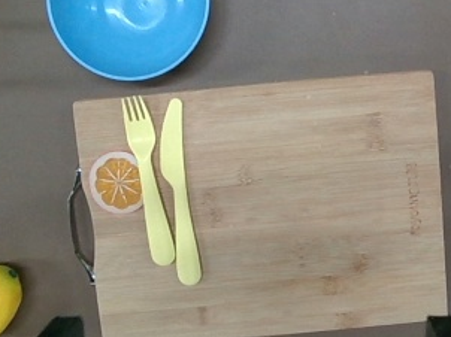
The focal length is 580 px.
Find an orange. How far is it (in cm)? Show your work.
Position in the image: (114, 175)
Opposite edges: (115, 152), (115, 212)
Size in pixels = 212 - 152 = 60 px
Actual size ≈ 5.5 cm
Distance = focal length * actual size / size in pixels = 580 * 5.5 / 60 = 53.2 cm
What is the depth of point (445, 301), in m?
0.546
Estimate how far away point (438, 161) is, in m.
0.532
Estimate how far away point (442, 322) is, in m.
0.141
